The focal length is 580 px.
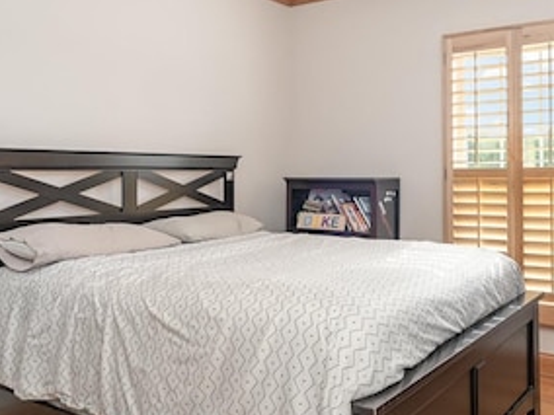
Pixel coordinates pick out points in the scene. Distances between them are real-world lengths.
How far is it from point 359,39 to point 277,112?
85 cm

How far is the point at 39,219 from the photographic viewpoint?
317 cm

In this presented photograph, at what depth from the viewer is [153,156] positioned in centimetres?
362

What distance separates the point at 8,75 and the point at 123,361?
5.39 feet

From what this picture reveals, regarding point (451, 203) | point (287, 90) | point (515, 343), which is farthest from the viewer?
point (287, 90)

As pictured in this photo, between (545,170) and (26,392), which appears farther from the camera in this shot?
(545,170)

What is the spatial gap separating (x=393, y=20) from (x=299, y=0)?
2.89 feet

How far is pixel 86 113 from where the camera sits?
3.37 m

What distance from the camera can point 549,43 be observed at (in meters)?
3.30

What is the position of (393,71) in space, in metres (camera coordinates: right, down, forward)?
(0.84, -0.97, 4.06)

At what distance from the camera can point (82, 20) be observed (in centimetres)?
333

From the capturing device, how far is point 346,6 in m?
4.30

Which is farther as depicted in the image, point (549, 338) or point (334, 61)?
point (334, 61)

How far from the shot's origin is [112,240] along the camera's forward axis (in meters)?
2.99

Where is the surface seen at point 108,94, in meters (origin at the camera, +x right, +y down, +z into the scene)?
(-0.91, -0.64, 3.45)

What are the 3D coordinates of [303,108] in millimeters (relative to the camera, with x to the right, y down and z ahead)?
(232, -789, 4619)

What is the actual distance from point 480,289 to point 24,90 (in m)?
2.39

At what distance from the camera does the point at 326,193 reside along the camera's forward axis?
4197 mm

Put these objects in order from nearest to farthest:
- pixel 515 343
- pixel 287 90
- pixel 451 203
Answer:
pixel 515 343 → pixel 451 203 → pixel 287 90

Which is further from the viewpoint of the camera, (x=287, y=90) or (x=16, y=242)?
(x=287, y=90)

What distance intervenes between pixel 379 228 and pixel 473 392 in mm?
1942

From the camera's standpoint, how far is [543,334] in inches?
134

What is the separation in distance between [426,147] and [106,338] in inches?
98.0
